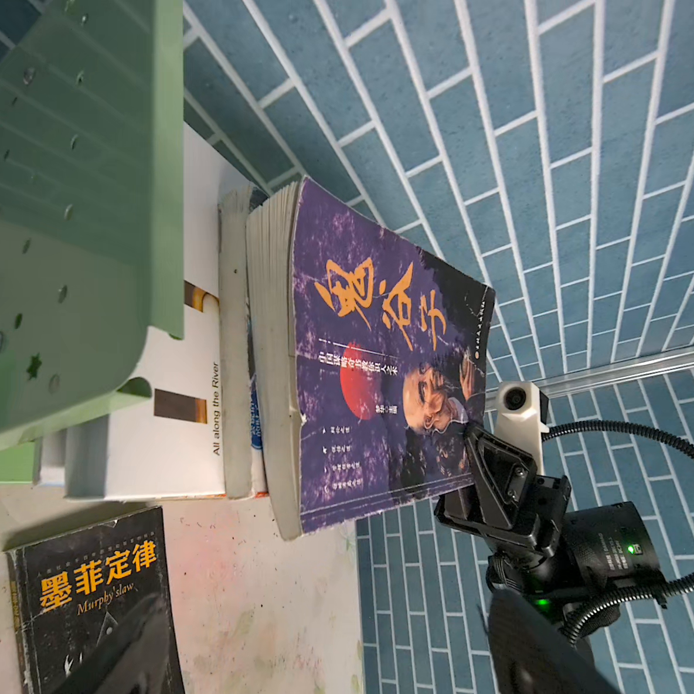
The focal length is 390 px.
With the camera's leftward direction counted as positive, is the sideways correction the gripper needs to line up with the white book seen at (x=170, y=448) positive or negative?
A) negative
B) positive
B)
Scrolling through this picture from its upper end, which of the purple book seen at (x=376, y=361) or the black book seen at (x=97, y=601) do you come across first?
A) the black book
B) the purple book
B)
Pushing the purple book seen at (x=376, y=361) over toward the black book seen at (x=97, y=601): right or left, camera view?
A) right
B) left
B)
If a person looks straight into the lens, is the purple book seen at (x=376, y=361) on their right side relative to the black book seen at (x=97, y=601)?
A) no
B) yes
A)
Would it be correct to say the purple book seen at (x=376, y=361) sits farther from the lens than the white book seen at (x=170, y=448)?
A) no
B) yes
B)
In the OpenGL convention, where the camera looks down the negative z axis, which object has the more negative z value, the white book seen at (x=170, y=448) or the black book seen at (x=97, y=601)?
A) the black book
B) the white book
A)
